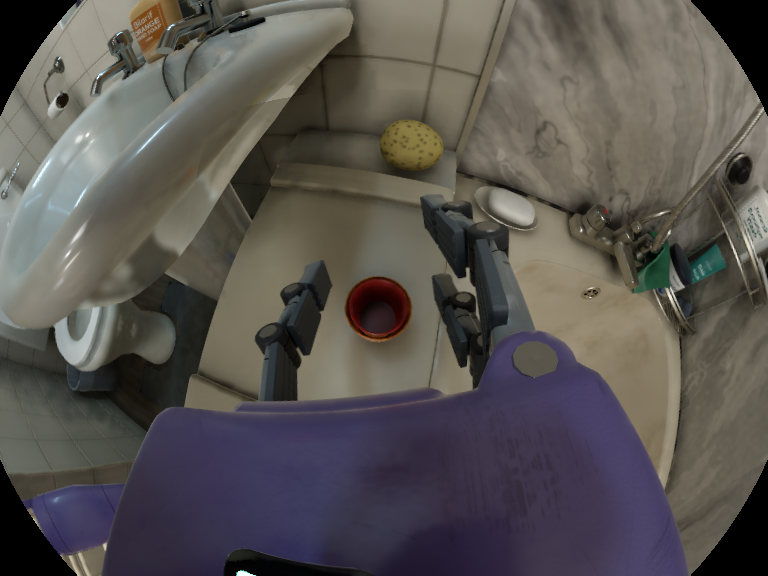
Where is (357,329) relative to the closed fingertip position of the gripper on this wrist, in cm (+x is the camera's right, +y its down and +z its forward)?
(-1.9, 4.3, 7.1)

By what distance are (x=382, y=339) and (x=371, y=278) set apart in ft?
0.17

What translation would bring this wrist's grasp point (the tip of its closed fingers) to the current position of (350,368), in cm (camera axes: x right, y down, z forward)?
(-2.8, 8.3, 8.2)

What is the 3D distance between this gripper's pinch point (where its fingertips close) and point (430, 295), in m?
0.12

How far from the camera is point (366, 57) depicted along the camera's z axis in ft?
0.76

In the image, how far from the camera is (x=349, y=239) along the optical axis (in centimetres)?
27.7

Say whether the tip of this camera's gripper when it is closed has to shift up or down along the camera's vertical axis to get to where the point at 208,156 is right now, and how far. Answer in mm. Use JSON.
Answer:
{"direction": "up", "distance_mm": 55}

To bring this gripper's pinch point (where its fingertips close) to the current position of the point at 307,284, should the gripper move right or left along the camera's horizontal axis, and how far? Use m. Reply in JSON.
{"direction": "left", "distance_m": 0.039}

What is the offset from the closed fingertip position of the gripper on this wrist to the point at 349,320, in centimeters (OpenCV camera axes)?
(-2.4, 3.3, 5.5)

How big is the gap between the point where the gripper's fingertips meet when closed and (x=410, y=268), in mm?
127

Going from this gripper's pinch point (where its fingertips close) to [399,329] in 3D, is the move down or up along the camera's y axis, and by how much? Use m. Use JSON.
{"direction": "down", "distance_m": 0.042}

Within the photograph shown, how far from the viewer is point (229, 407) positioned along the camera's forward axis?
0.644 feet

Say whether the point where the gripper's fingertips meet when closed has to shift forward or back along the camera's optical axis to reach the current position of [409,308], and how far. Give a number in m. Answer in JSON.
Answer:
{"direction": "forward", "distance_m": 0.063}

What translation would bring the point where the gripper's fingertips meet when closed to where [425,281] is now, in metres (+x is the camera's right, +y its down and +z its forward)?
(0.047, 0.000, 0.118)

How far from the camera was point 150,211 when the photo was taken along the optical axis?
0.07 metres

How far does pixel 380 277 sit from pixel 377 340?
5.4cm

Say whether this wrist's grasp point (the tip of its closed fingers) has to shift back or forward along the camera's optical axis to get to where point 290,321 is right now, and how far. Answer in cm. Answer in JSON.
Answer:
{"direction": "back", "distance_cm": 4.0}

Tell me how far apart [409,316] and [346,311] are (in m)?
0.05

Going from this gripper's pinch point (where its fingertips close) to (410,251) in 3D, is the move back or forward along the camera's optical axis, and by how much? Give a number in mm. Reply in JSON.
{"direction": "forward", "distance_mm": 129}

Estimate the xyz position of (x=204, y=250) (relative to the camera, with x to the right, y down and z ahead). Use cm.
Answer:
(-26.3, -5.5, 30.4)
